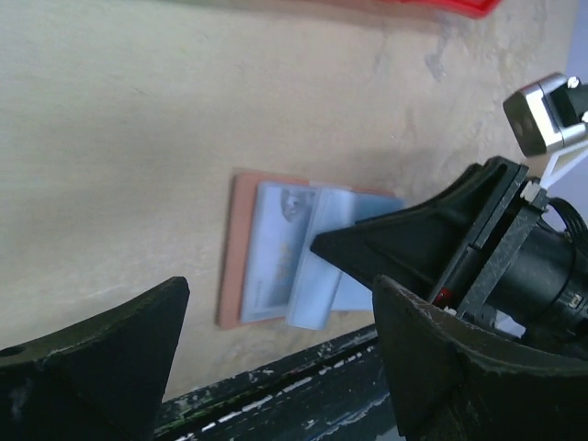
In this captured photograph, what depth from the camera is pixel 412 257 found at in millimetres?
212

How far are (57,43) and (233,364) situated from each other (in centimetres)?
21.0

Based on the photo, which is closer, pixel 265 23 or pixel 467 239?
pixel 467 239

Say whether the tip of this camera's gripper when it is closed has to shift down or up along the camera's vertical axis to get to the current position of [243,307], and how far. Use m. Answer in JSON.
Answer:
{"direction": "down", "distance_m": 0.031}

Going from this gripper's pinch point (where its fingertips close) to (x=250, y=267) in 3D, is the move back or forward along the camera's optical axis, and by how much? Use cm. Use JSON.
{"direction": "forward", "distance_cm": 8.7}

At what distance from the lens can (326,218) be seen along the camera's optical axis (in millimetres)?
251

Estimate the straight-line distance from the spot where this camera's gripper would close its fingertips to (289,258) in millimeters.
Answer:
102

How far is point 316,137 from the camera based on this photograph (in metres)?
0.26

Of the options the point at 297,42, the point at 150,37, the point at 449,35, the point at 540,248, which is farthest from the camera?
the point at 449,35

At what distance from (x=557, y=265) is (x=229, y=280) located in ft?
0.63

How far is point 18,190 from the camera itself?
15.6 cm

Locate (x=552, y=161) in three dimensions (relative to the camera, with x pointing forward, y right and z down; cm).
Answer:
(19.6, 14.1, -3.5)

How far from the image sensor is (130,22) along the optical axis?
0.17 meters

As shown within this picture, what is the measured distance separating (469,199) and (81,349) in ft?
0.62

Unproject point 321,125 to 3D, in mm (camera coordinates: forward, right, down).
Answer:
(257, 16, -71)

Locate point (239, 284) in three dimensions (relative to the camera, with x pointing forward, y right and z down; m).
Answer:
(0.237, -0.039, 0.040)

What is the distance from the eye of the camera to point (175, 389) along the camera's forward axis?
8.87 inches

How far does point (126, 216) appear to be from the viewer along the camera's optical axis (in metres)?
0.19

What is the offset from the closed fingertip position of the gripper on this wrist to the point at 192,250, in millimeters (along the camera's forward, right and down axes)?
(65, -55, -9)

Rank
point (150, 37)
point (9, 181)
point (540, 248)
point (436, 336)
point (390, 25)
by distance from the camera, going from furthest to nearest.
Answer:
point (390, 25) > point (540, 248) > point (150, 37) > point (9, 181) > point (436, 336)

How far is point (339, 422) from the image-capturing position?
33.1 centimetres

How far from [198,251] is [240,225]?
31mm

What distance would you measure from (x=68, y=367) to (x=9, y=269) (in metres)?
0.13

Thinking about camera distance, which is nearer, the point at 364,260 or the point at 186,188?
the point at 186,188

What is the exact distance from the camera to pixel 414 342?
0.313 feet

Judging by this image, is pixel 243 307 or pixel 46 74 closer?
pixel 46 74

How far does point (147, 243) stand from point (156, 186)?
32mm
